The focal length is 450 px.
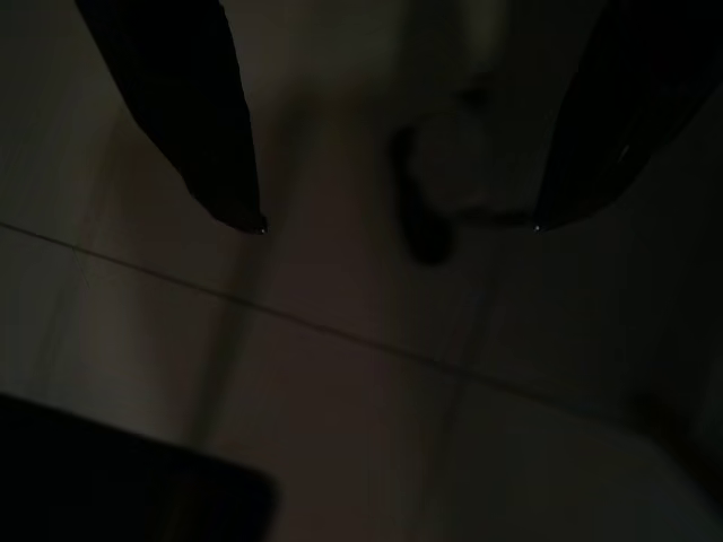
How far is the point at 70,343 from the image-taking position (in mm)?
645

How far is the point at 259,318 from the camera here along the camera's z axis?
25.19 inches

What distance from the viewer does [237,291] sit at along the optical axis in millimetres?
639

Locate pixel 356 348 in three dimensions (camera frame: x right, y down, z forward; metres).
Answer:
(-0.006, 0.094, 0.639)

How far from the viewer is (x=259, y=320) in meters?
0.640

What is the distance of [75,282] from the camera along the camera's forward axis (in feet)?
2.114

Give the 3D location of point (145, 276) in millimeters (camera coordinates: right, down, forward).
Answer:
(-309, -9, 642)

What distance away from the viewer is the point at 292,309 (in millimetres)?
639

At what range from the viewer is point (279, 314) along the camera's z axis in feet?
2.098

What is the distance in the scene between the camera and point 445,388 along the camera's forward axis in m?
0.641

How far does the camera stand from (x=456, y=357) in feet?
2.093

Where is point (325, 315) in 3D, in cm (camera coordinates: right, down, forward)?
(-4.9, 4.7, 63.8)

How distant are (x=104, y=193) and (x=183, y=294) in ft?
0.605
